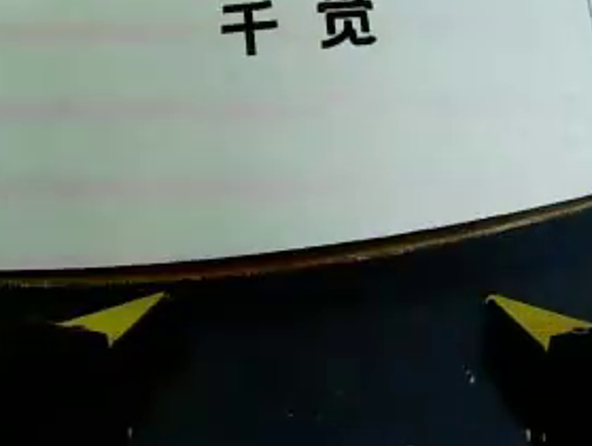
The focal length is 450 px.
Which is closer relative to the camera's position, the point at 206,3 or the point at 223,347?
the point at 206,3

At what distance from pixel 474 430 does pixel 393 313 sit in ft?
0.23

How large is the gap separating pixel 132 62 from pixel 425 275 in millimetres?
119

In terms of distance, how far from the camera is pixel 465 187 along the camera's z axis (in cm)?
9.6

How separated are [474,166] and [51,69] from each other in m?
0.10

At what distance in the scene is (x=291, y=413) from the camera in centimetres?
15.9

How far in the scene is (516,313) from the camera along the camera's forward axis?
89mm

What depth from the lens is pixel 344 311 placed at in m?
0.15

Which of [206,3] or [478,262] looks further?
[478,262]

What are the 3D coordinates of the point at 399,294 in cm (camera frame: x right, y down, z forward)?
(3.6, 2.6, 15.5)

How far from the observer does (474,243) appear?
0.15m

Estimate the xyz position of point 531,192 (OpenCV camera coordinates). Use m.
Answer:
(0.057, -0.006, 0.098)

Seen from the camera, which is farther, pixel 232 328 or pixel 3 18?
pixel 232 328

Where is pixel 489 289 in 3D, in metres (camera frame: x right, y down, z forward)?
(0.072, 0.028, 0.158)

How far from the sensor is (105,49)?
8.4 cm

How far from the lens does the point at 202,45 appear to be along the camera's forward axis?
0.284 ft

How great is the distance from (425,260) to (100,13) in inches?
5.02

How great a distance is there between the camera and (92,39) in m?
0.08

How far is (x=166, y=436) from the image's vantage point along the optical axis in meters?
0.16

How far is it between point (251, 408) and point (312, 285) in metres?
0.05

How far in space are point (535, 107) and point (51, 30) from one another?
0.12 m
